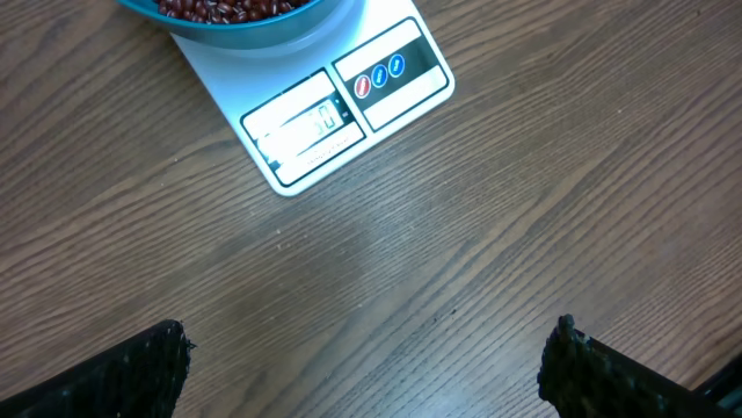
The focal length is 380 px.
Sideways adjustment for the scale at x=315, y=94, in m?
Left by 0.04 meters.

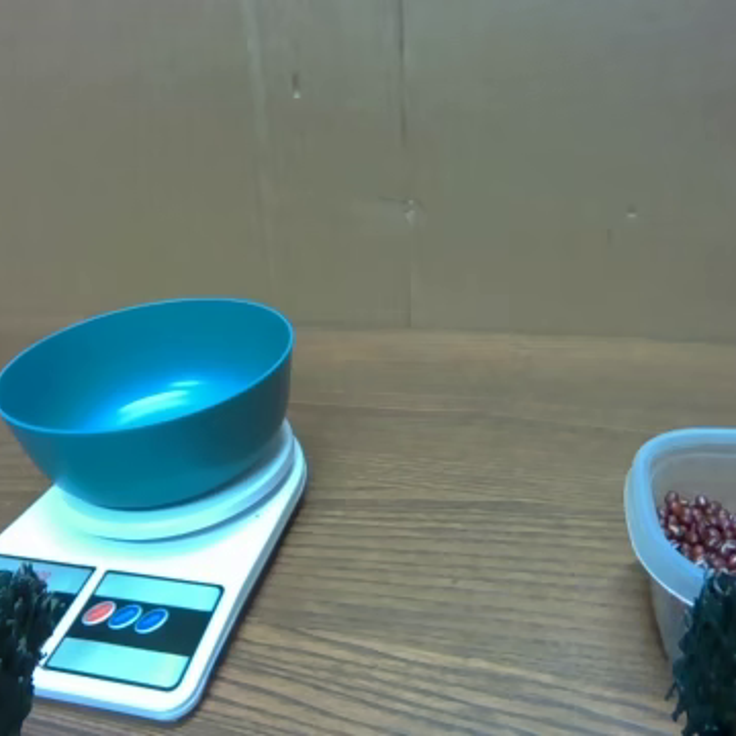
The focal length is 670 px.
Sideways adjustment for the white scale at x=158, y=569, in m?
Left by 0.11 meters.

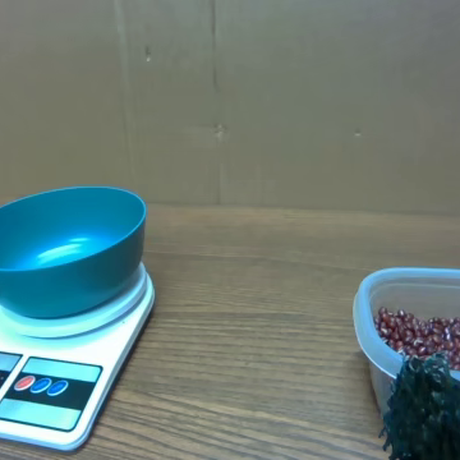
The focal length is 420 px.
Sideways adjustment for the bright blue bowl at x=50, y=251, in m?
Left by 0.16 meters.

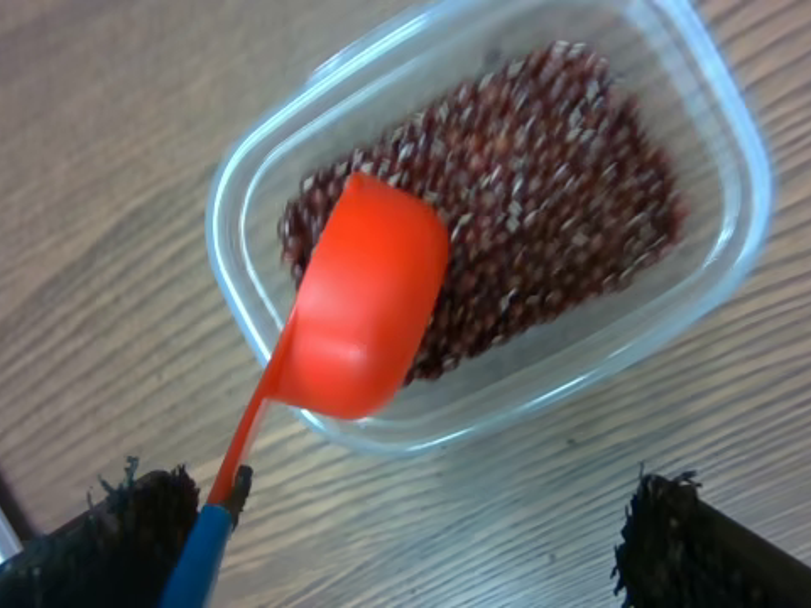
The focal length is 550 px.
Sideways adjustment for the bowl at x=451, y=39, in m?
Right by 0.01 meters.

